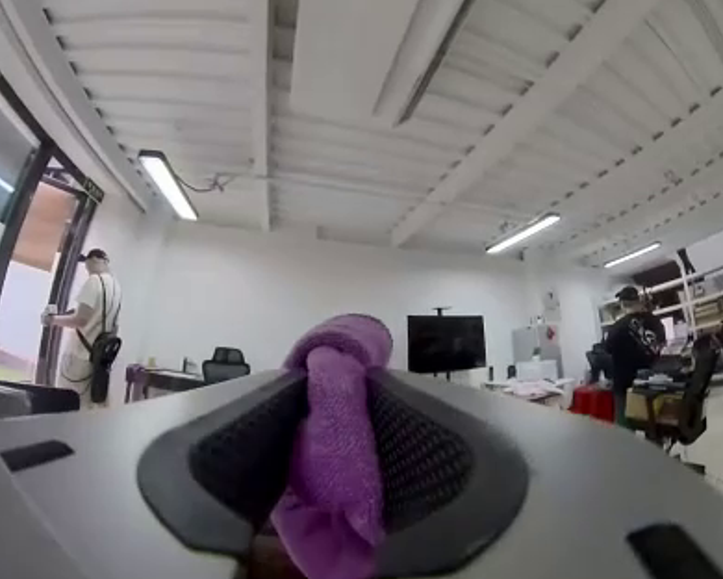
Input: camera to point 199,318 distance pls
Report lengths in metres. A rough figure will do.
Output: 3.17 m
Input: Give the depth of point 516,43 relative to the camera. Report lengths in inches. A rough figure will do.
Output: 45 in
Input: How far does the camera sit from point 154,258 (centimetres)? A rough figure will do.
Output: 298 cm
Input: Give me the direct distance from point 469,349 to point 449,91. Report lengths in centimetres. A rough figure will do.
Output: 324 cm
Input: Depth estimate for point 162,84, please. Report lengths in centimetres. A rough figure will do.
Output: 133 cm
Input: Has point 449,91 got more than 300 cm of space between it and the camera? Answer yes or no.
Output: No
